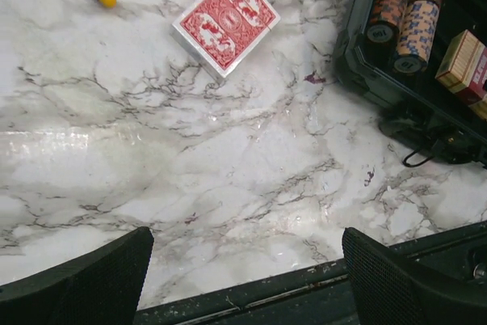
fingers to the red-backed card deck forward along the approach axis = 22.3 cm
required lateral move for the red-backed card deck = left
